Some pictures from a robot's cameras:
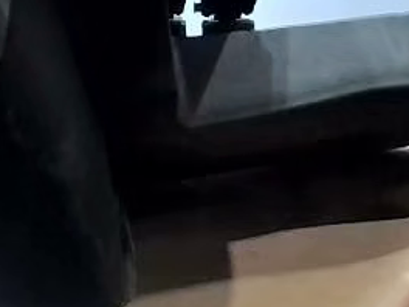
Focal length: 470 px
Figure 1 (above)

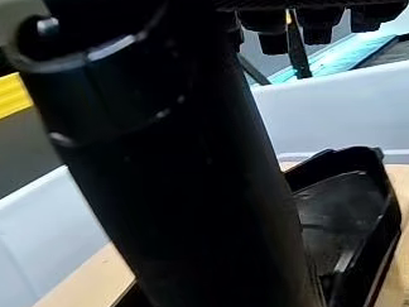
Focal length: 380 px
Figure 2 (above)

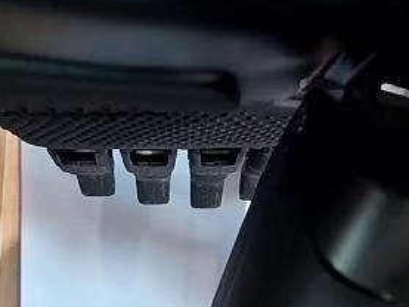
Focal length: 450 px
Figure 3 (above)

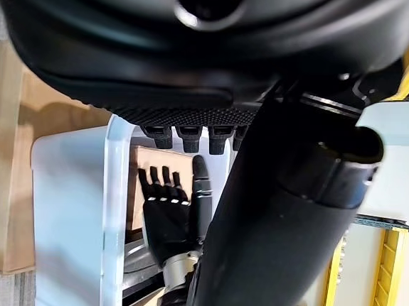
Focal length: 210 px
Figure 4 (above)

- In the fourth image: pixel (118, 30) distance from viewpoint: 4.3 centimetres.
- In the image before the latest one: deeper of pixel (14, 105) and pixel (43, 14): Pixel (14, 105).
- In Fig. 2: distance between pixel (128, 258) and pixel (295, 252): 2.9 centimetres.
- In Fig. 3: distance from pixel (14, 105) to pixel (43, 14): 2.5 centimetres.
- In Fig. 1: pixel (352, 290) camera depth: 9.2 centimetres.
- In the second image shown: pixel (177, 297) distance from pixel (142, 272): 0.7 centimetres.
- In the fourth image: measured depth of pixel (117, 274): 29.5 centimetres.
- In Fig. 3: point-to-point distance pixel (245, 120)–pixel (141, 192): 10.8 centimetres.
